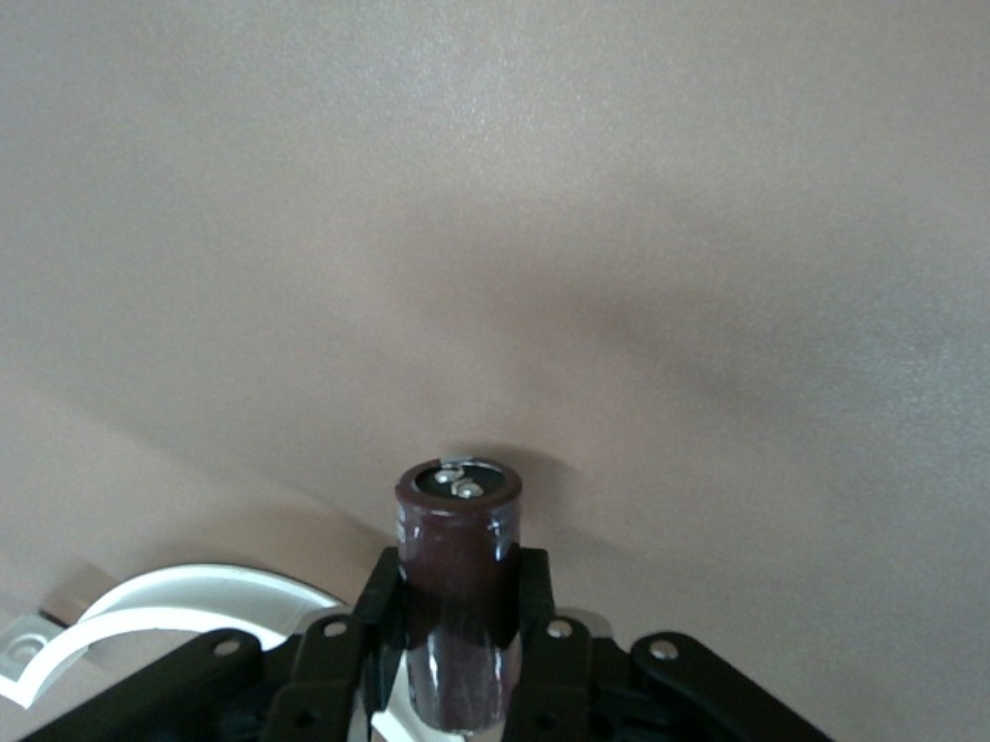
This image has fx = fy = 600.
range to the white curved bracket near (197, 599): 19 centimeters.
